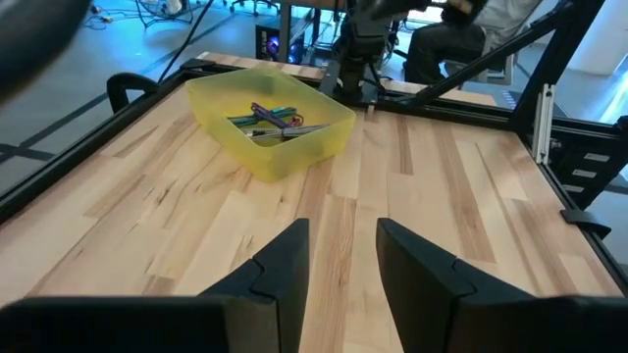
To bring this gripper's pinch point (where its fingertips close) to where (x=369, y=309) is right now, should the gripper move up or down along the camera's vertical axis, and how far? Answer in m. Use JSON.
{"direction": "down", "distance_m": 0.116}

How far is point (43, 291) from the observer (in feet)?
1.021

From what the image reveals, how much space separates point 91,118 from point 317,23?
6.643ft

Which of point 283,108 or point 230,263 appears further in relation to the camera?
point 283,108

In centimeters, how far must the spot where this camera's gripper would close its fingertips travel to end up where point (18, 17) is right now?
17.7

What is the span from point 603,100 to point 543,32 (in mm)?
3519

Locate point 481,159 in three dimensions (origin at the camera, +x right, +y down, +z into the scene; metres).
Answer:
(0.300, -0.037, 0.575)

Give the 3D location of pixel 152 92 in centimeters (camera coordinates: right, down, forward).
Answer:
(-32.3, -17.2, 62.3)

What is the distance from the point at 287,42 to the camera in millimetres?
2031

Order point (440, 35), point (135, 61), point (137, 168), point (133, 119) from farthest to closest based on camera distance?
point (135, 61) → point (440, 35) → point (133, 119) → point (137, 168)

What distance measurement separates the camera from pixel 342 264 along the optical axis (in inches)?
14.53

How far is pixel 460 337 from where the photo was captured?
0.057 metres

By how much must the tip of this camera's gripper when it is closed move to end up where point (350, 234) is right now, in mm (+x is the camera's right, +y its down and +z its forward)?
(34, 51, 296)

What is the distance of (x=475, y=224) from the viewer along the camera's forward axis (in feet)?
1.445

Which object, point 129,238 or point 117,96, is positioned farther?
point 117,96

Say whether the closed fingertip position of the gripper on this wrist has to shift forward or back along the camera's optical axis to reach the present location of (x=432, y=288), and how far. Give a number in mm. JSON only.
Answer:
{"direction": "back", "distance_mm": 43}

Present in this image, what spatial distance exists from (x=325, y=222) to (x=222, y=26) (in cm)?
411.4

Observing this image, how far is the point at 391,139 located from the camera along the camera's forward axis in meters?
0.599

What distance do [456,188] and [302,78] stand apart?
0.446 m

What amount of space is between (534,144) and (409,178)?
290 millimetres

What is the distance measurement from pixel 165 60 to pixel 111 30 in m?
1.168

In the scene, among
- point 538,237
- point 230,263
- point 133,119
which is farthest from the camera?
point 133,119

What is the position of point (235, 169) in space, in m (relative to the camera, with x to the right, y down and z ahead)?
(-0.123, -0.016, 0.487)

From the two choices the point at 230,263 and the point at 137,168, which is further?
the point at 137,168

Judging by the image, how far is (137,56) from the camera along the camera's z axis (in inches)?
121.82

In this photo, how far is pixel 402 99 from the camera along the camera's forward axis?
688 mm

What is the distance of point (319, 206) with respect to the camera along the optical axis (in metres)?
0.440
